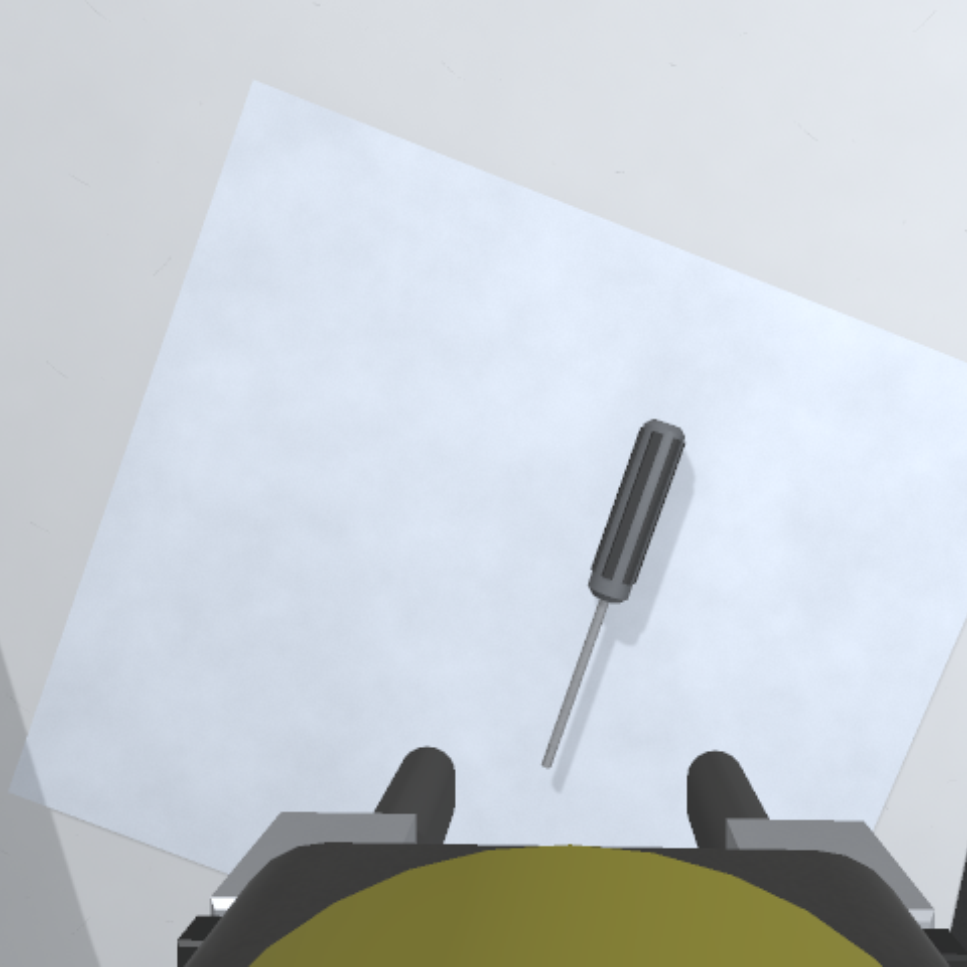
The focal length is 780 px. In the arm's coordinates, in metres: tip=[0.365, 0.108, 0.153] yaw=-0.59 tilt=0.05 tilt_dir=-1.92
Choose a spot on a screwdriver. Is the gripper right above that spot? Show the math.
Screwdriver: pixel (625, 540)
Spot straight below the gripper: (567, 590)
Gap right in the picture ~ 0.024 m
Gap up in the picture ~ 0.026 m
Picture right, in the arm's axes = (cos(yaw), sin(yaw)) = (cos(-0.59), sin(-0.59)) = (0.831, -0.556)
Picture up, in the arm's axes = (-sin(yaw), cos(yaw)) = (0.556, 0.831)
Move = gap right * picture right + gap up * picture up = 0.024 * (0.831, -0.556) + 0.026 * (0.556, 0.831) = (0.034, 0.008) m
Goal = tip + move = (0.365, 0.108) + (0.034, 0.008) = (0.399, 0.116) m
Distance to move = sqrt(0.034**2 + 0.008**2) = 0.035 m
Lined up (within 0.02 m)? 0.035 >= 0.02, so no
